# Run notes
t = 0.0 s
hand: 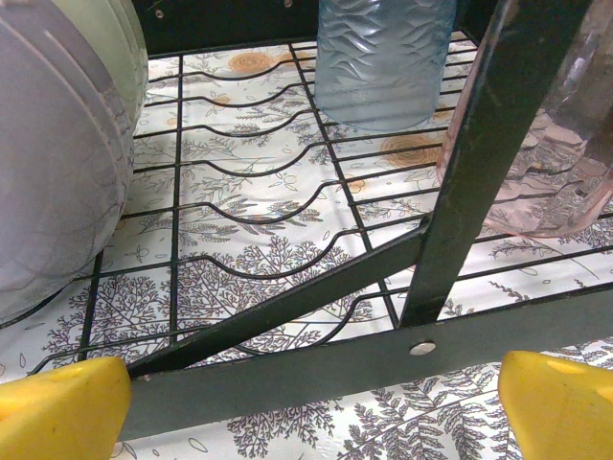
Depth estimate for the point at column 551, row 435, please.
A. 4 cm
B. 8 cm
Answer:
B. 8 cm
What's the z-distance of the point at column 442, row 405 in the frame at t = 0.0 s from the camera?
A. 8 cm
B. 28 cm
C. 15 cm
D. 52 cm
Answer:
C. 15 cm
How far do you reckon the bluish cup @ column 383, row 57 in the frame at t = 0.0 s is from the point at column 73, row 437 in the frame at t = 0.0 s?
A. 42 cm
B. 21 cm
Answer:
B. 21 cm
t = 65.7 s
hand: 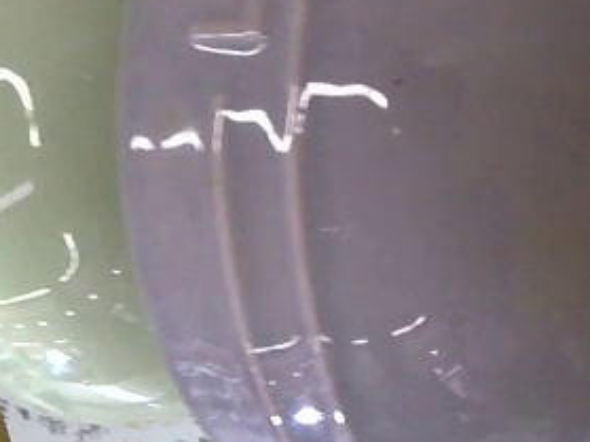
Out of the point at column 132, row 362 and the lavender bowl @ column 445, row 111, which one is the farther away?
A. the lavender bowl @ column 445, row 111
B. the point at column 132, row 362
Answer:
B. the point at column 132, row 362
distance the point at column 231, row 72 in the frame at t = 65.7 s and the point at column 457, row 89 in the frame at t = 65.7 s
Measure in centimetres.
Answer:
3 cm
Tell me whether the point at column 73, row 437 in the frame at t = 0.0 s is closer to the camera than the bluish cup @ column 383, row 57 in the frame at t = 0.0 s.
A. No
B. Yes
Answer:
B. Yes
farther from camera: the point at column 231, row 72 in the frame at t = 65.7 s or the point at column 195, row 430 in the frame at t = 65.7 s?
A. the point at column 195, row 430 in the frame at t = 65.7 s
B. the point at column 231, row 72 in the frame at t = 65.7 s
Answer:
A. the point at column 195, row 430 in the frame at t = 65.7 s
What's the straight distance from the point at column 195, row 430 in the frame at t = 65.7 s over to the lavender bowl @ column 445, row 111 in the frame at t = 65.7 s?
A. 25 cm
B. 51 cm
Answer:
A. 25 cm
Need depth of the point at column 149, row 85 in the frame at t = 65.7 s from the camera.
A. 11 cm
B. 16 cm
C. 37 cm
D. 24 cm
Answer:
A. 11 cm
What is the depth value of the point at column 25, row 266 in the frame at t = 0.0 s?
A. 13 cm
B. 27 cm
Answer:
A. 13 cm
